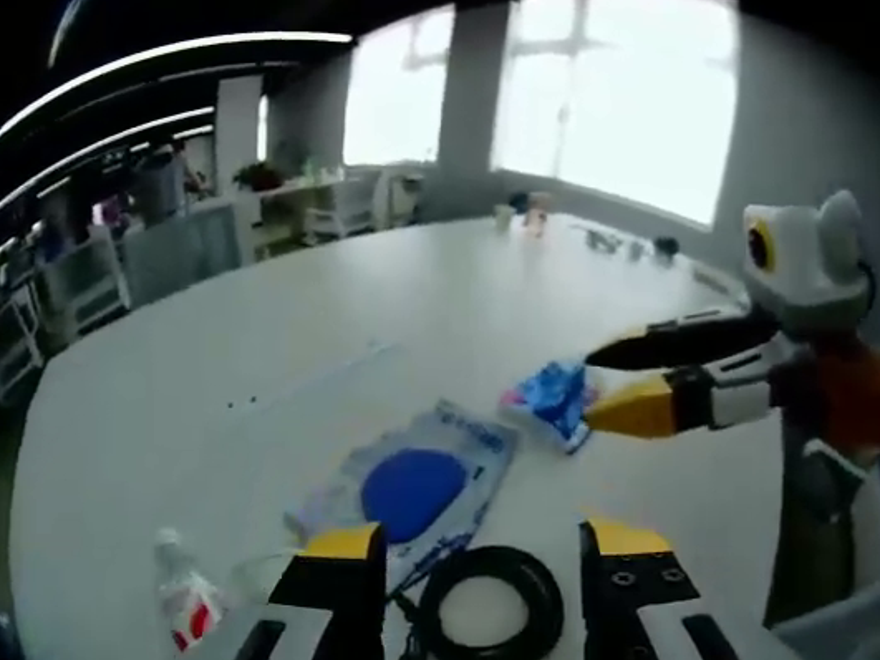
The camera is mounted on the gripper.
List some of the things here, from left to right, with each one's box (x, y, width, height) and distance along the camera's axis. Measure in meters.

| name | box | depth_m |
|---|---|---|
| white chair | [303, 171, 75, 73] | 2.475 |
| blue round object | [361, 449, 106, 95] | 0.299 |
| white chair | [373, 164, 50, 67] | 2.655 |
| blue crumpled plastic package | [500, 362, 98, 92] | 0.401 |

